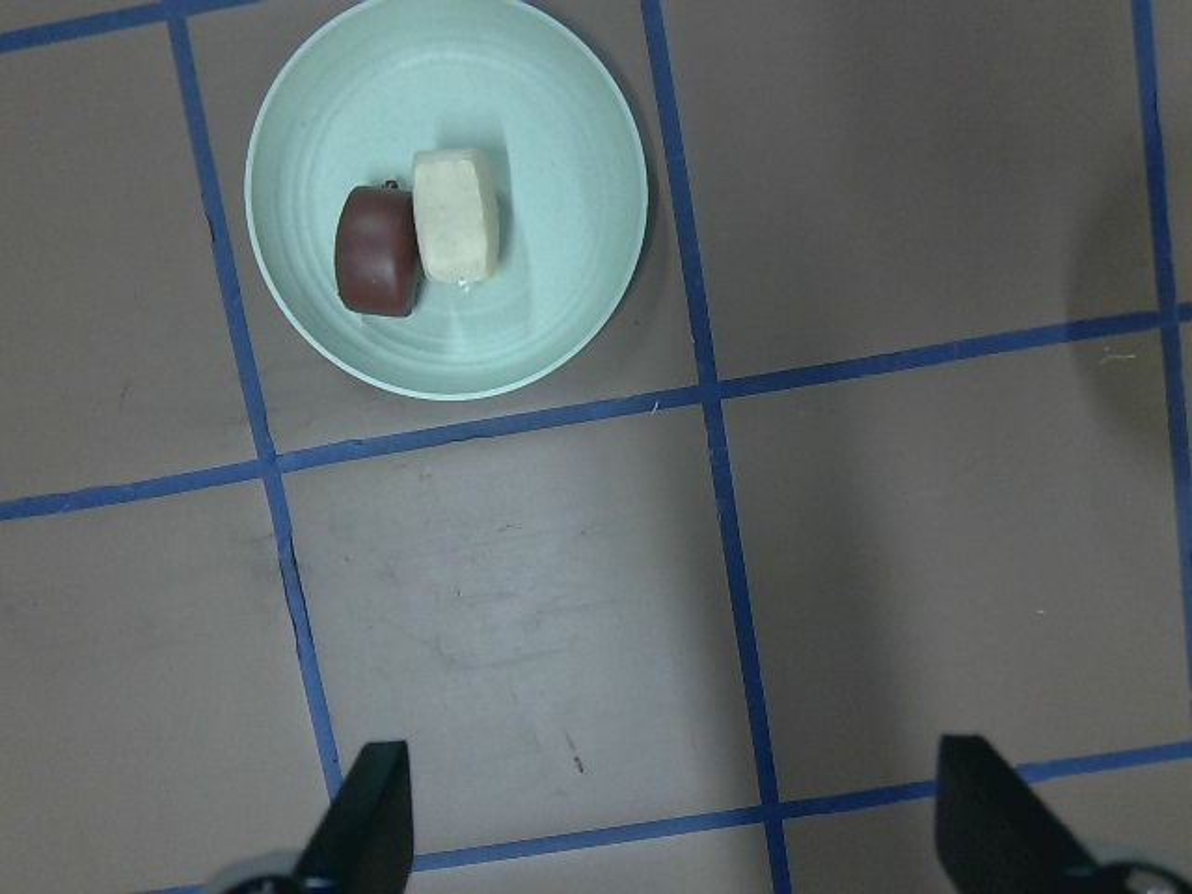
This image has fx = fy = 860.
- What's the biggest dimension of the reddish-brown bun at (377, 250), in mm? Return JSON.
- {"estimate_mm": 62}
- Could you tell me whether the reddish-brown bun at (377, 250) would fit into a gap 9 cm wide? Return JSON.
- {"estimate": true}
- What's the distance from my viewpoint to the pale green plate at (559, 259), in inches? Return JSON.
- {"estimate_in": 17.7}
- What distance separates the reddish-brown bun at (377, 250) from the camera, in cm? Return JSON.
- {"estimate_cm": 41.2}
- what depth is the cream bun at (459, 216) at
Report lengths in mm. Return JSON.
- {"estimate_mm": 406}
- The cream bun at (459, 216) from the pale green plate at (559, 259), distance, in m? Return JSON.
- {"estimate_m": 0.063}
